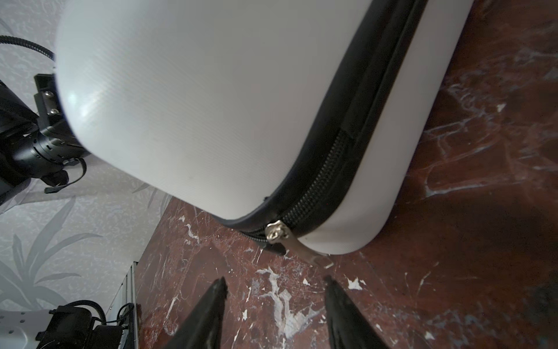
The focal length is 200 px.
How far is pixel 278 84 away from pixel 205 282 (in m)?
0.340

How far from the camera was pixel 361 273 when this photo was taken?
6.49 inches

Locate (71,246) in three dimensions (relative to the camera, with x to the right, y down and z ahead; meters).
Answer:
(-0.643, 0.210, 0.629)

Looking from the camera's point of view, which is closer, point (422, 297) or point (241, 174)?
point (241, 174)

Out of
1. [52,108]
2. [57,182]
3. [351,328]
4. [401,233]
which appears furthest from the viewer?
[57,182]

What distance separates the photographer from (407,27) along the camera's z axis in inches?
4.23

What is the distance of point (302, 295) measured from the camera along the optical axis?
19.4 centimetres

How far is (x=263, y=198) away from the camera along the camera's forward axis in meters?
0.093

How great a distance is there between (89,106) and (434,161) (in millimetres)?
215

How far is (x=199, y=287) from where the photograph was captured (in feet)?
1.098

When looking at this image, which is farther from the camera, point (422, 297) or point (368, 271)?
point (368, 271)

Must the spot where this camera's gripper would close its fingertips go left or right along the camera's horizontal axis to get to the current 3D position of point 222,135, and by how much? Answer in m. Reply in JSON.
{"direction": "left", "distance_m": 0.017}

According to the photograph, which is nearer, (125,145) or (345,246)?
(125,145)

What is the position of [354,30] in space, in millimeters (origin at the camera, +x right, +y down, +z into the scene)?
(39, -63, 92)

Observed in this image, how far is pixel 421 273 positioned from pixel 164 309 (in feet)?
1.467

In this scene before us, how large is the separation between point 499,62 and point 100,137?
0.267 metres

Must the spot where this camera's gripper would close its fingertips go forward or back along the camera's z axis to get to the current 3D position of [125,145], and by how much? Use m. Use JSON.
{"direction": "back", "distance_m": 0.026}

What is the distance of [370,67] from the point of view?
0.098 metres

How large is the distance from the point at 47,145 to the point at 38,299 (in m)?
0.656

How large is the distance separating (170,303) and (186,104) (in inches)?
17.57

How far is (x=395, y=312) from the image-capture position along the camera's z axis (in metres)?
0.139

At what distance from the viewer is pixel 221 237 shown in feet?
1.157

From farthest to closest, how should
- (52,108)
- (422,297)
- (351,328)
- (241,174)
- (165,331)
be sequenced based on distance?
(165,331) → (52,108) → (422,297) → (241,174) → (351,328)

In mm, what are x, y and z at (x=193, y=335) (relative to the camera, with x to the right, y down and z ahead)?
(-25, 47, 62)

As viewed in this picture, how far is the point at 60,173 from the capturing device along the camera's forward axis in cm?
30.6

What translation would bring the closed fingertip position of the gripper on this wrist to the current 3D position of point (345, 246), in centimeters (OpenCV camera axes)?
(5.7, -0.1, 5.3)

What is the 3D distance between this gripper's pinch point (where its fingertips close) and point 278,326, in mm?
140
